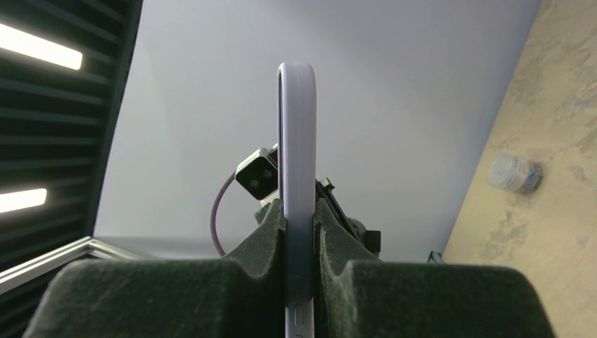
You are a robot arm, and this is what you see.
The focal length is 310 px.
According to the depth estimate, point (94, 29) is 7 feet from the camera.
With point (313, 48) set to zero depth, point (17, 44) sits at 3 feet.
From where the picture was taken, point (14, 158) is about 6 feet away.
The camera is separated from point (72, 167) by 8 feet.
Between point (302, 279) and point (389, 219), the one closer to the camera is point (302, 279).
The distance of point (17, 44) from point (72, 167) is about 3 feet.
